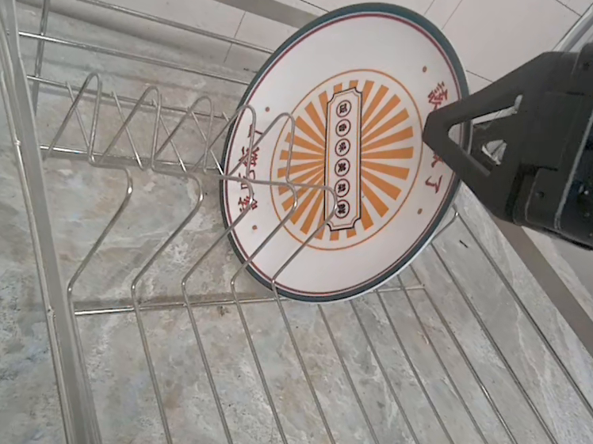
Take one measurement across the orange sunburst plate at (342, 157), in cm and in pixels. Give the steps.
Physical size ≈ 17.7 cm
Opposite edges: (328, 299), (357, 5)
Size in pixels = sqrt((357 - 328)^2 + (299 - 5)^2) = 295 px
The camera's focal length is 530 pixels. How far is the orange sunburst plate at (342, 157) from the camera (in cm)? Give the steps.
Depth = focal length * physical size / size in pixels = 530 * 17.7 / 295 = 31.8 cm
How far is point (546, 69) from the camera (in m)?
0.218
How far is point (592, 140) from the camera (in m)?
0.200
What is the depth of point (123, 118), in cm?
40.1
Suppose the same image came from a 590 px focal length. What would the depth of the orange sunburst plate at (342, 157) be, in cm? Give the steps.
Depth = focal length * physical size / size in pixels = 590 * 17.7 / 295 = 35.4 cm
